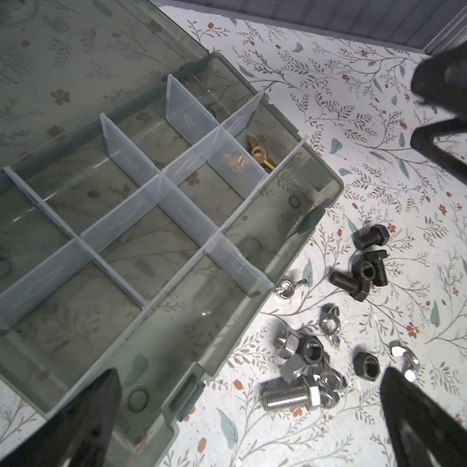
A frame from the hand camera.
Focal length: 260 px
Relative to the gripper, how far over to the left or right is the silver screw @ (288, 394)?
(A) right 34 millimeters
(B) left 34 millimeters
(A) right 34 millimeters
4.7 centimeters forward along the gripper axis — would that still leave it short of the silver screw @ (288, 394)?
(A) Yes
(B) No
(A) Yes
